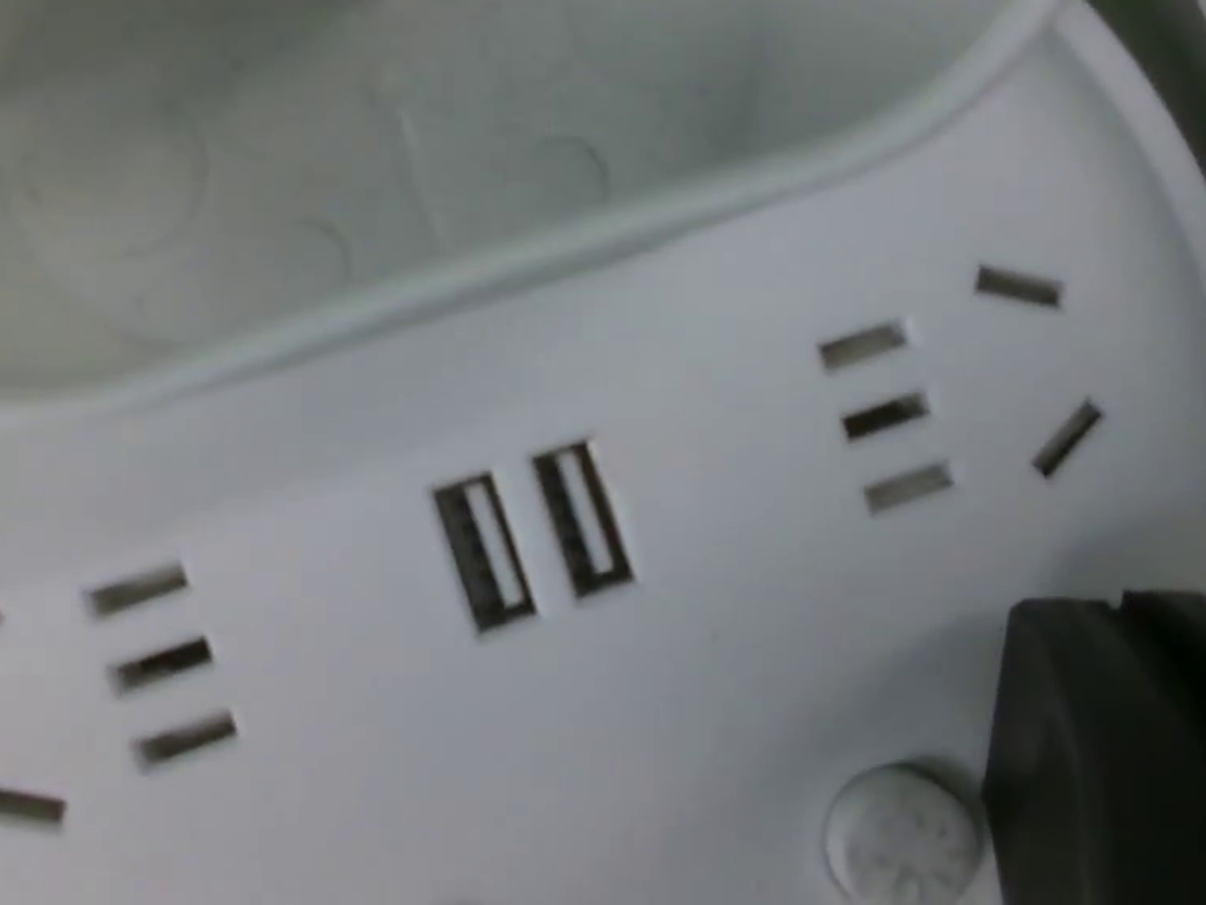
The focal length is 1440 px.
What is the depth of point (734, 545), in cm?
11.9
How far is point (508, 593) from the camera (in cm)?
11.7
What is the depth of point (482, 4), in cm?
11.9
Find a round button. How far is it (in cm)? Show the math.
Location: (902, 844)
Opposite edges: (825, 834), (982, 834)
Apparent span = 982 − 825 = 157 px
True span ≈ 1.3 cm
Depth = focal length × true span ÷ apparent span = 1440 × 1.3 ÷ 157 = 11.9 cm
